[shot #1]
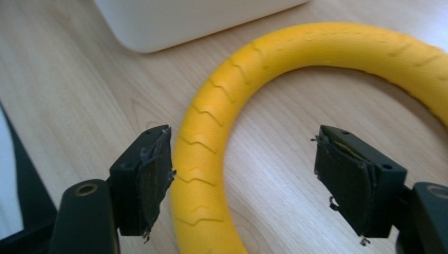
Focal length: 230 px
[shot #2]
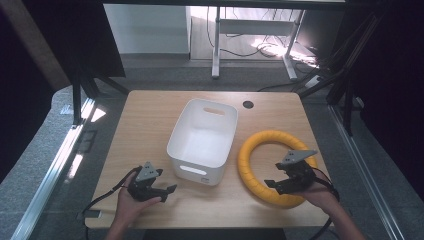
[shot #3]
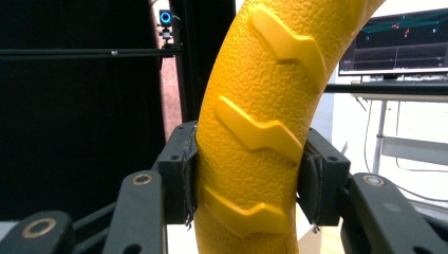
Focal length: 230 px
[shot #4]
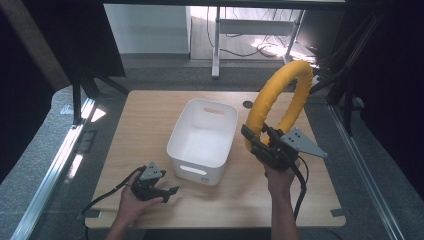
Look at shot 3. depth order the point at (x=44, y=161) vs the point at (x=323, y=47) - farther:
the point at (x=44, y=161)
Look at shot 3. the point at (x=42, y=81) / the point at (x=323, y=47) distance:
122.8cm
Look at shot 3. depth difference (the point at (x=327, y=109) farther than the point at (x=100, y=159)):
38.3cm
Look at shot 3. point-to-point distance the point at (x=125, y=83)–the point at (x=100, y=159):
43.3cm
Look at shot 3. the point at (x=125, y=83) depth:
129.3cm
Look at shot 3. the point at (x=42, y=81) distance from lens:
97.6cm
